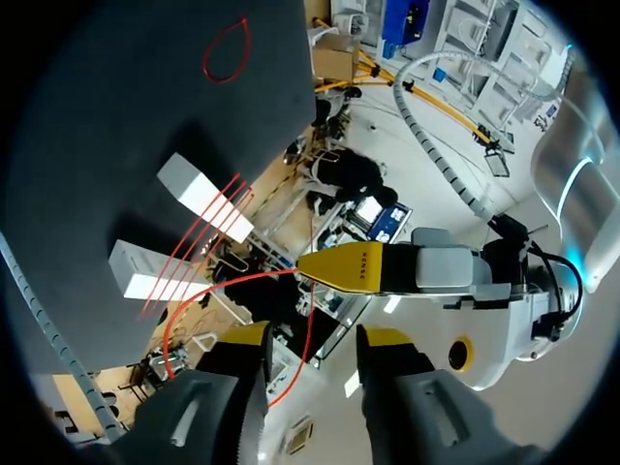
Comparing how far the spot at pixel (309,148) and the spot at pixel (393,289) are from the camera, the nearer is the spot at pixel (393,289).
The z-distance from the camera to the spot at pixel (394,183) is 131.6 in.
In terms of distance to the camera, between the spot at pixel (299,407) and the spot at pixel (423,234) the larger belongs to the spot at pixel (299,407).
Measured from the camera, the spot at pixel (179,208) is 15.8 in away.
From the viewpoint of this photo, the spot at pixel (237,123) is 15.7 in away.
